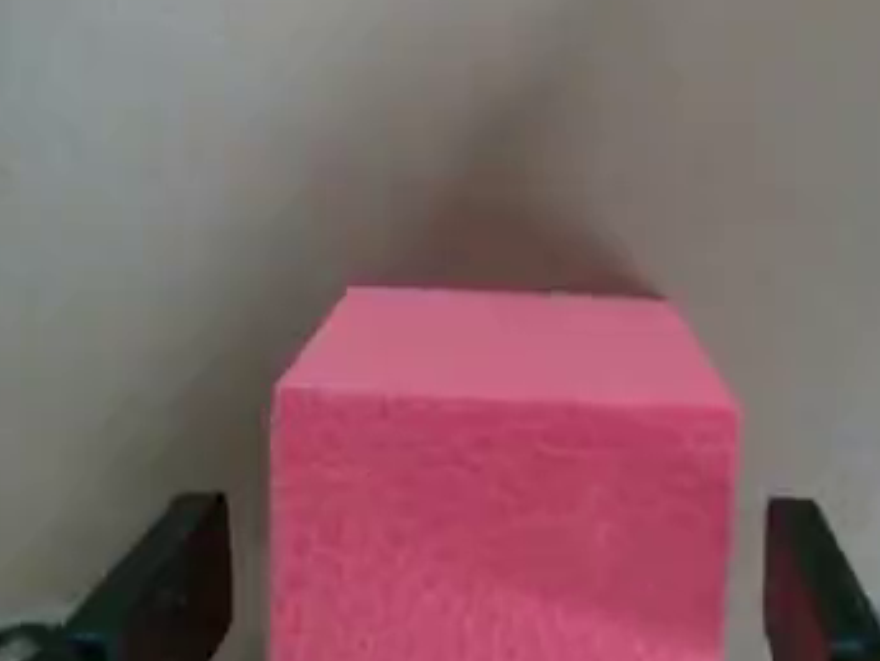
Right now, the grainy red foam block near x=503, y=542 is 4 centimetres from the gripper tips.
